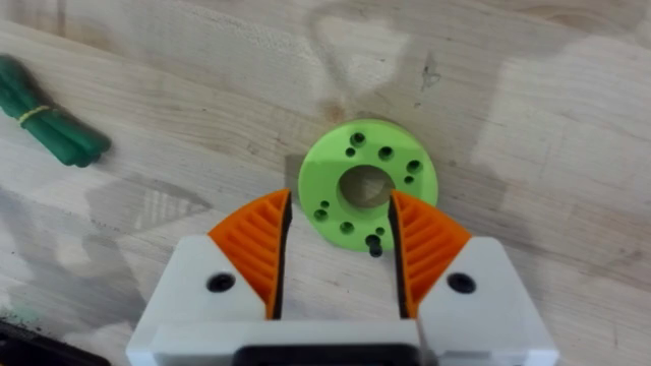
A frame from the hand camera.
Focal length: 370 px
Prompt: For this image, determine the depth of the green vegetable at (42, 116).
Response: It's 10.2 inches away.

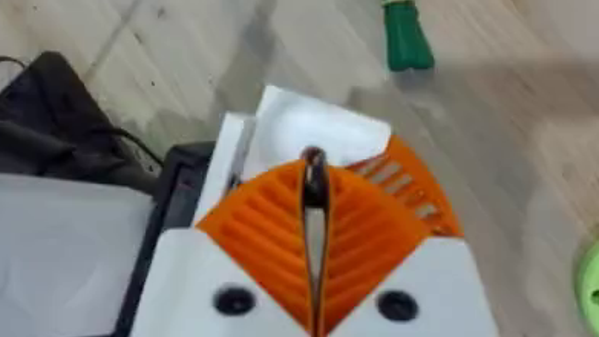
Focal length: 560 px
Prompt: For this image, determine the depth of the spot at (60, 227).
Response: It's 7.7 inches away.

